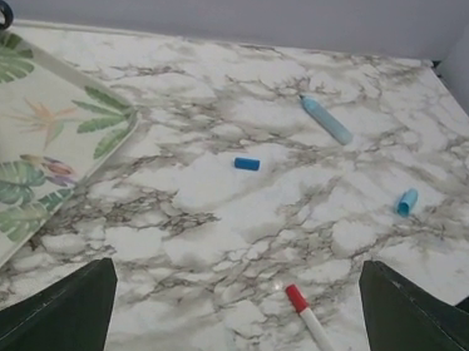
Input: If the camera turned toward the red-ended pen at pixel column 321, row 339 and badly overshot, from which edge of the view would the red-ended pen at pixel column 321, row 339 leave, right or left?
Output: left
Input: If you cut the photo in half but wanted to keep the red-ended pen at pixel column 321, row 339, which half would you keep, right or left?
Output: right
